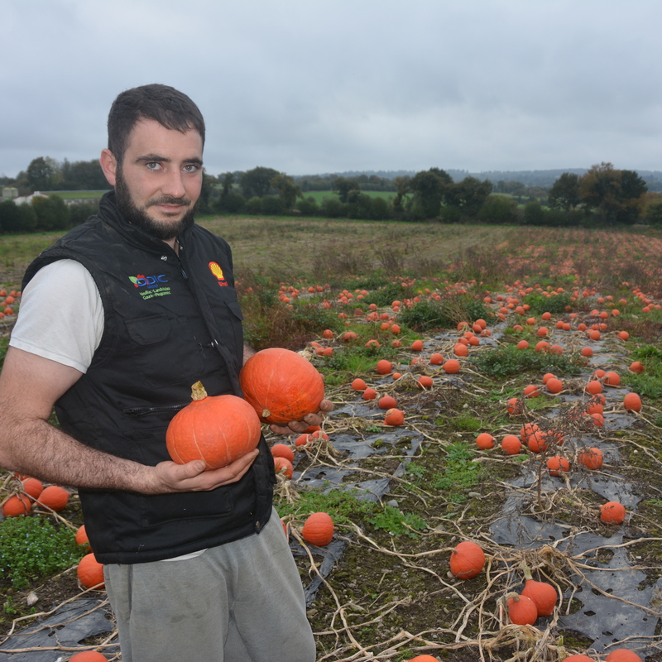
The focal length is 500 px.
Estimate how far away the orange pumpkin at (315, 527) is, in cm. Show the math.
Endpoints: (320, 512), (320, 546)
Physical size ≈ 25.5 cm
Apparent size = 546 - 512 = 34 px
Distance from the camera = focal length × physical size / apparent size = 500 × 25.5 / 34 = 375.0 cm
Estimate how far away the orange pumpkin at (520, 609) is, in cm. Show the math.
Endpoints: (508, 609), (537, 609)
Physical size ≈ 16.9 cm
Apparent size = 537 - 508 = 29 px
Distance from the camera = focal length × physical size / apparent size = 500 × 16.9 / 29 = 291.4 cm
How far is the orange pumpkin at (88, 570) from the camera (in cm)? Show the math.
Endpoints: (90, 553), (90, 587)
Physical size ≈ 23.5 cm
Apparent size = 587 - 553 = 34 px
Distance from the camera = focal length × physical size / apparent size = 500 × 23.5 / 34 = 345.6 cm
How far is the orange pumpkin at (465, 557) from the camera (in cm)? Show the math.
Endpoints: (467, 541), (467, 578)
Physical size ≈ 25.4 cm
Apparent size = 578 - 541 = 37 px
Distance from the camera = focal length × physical size / apparent size = 500 × 25.4 / 37 = 343.2 cm
